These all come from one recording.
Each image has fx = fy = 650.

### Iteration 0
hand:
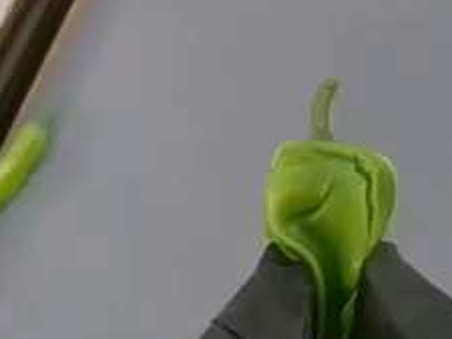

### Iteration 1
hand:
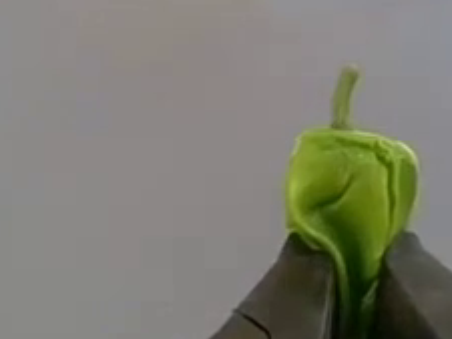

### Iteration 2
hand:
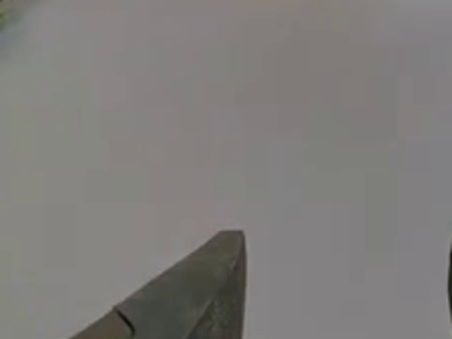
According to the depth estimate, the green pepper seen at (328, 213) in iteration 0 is 4.4 inches from the camera.
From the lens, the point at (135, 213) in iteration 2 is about 12.2 inches away.
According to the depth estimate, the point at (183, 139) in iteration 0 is 12.2 inches from the camera.
